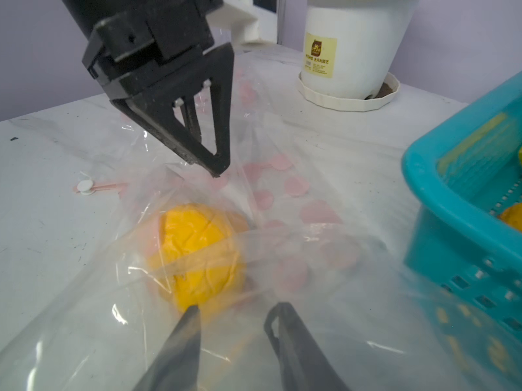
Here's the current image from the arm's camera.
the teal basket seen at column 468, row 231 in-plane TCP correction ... 9 centimetres to the right; 4 centimetres up
